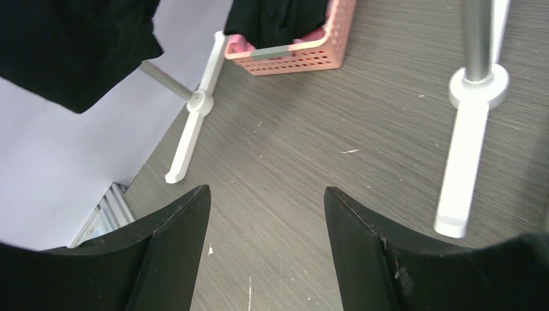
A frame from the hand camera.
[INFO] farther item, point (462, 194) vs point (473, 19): point (462, 194)
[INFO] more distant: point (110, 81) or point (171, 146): point (171, 146)
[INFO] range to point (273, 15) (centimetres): 49.4
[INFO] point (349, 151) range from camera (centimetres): 42.0
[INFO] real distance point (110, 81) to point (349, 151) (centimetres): 36.9
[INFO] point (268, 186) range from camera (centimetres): 47.6
